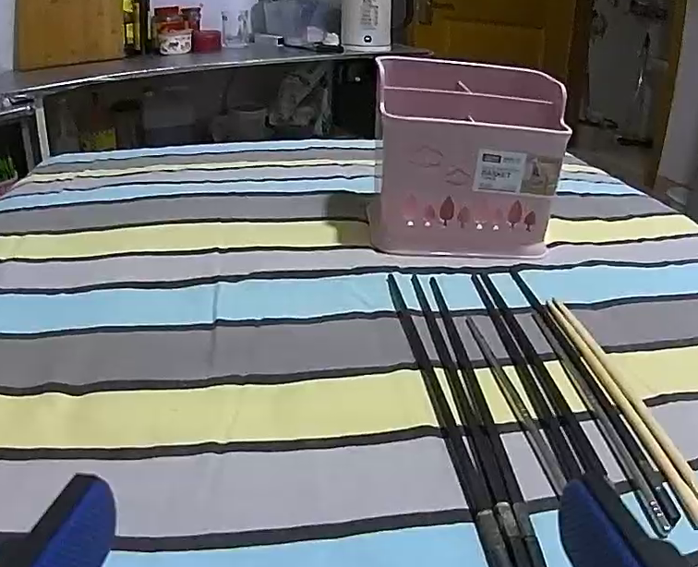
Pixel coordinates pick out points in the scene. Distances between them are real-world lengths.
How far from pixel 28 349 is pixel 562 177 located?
0.581 metres

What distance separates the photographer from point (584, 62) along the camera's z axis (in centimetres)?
333.1

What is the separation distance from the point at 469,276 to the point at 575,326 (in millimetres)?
89

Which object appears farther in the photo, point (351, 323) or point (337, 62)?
point (337, 62)

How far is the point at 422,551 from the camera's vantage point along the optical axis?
21.1 cm

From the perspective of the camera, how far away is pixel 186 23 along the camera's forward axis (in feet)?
5.122

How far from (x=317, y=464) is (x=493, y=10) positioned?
6.349ft

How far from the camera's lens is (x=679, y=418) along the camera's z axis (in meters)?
0.280

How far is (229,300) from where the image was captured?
0.365 m

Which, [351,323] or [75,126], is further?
[75,126]

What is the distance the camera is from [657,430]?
0.884 ft

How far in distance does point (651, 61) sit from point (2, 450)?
4541 millimetres

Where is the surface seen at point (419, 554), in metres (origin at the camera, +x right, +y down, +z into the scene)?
(0.029, 0.109, 0.210)

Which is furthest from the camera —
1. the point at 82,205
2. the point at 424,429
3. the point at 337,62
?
the point at 337,62

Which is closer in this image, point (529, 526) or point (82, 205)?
point (529, 526)

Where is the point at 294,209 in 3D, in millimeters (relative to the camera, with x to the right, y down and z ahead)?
(-48, -66, 501)

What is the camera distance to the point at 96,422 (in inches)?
10.38

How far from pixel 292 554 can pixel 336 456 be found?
2.26 inches

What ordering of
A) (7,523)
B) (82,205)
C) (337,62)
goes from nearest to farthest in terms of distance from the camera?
(7,523), (82,205), (337,62)

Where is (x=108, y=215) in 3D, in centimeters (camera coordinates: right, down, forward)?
(-21.6, -6.3, 47.9)

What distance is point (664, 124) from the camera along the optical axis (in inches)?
113.20

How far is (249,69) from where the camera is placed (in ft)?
5.714

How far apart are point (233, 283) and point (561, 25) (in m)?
2.151
